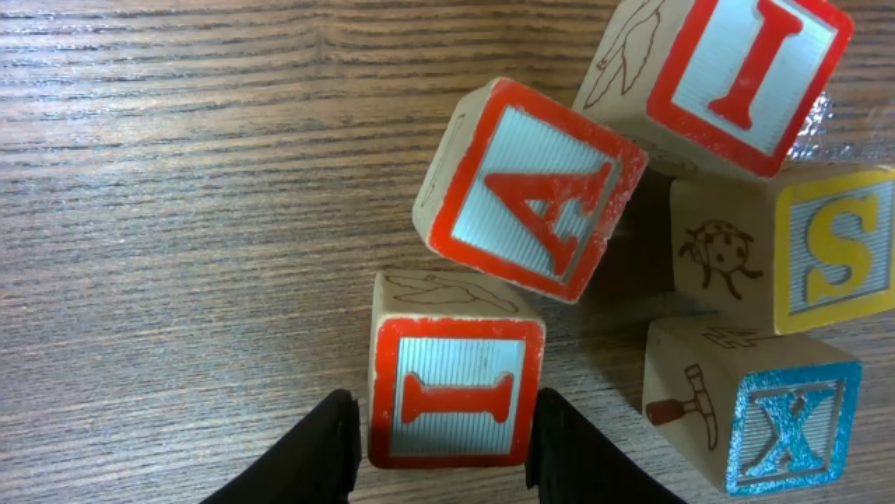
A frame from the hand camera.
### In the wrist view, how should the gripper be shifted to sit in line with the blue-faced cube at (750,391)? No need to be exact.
Right by 6 centimeters, up by 1 centimeter.

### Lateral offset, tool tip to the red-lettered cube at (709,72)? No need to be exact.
Right by 4 centimeters.

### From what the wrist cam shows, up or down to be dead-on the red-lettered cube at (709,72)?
Up.

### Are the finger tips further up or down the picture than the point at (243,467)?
In the picture, the finger tips appear further up.

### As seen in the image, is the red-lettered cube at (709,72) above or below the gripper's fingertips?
In the image, the red-lettered cube at (709,72) is above the gripper's fingertips.

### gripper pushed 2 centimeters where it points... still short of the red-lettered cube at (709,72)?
No.

